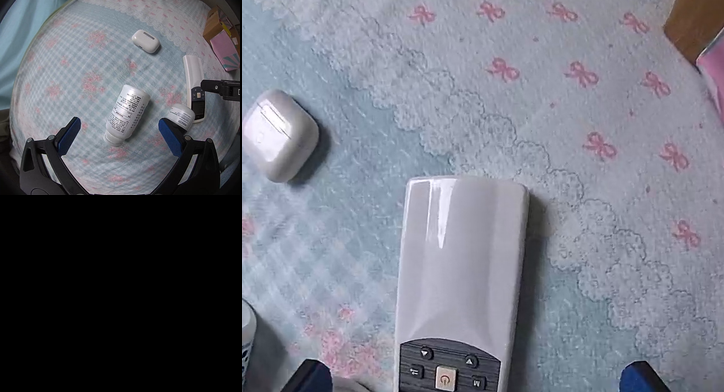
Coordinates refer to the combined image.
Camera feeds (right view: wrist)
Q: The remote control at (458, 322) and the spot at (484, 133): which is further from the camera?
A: spot at (484, 133)
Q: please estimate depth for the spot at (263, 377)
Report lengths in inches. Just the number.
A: 7.2
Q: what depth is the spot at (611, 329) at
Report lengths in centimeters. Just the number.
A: 15.4
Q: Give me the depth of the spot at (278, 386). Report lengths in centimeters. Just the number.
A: 17.9
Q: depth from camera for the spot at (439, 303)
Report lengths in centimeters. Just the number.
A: 15.4
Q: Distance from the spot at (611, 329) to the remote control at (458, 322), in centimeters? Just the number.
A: 7.4
